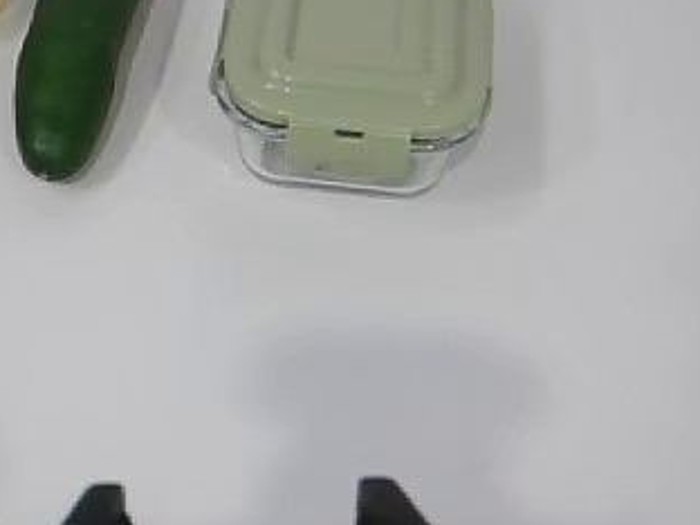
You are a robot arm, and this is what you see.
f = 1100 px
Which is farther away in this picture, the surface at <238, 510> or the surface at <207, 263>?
the surface at <207, 263>
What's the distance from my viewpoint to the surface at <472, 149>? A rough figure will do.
about 0.47 meters
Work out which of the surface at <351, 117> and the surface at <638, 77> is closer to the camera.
the surface at <351, 117>
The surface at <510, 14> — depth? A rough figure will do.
about 0.52 meters
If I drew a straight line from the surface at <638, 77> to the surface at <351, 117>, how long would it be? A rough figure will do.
about 0.16 meters
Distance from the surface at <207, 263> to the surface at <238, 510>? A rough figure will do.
about 0.10 meters
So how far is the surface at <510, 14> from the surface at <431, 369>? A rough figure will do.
about 0.20 meters
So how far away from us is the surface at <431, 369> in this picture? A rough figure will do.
about 0.40 meters
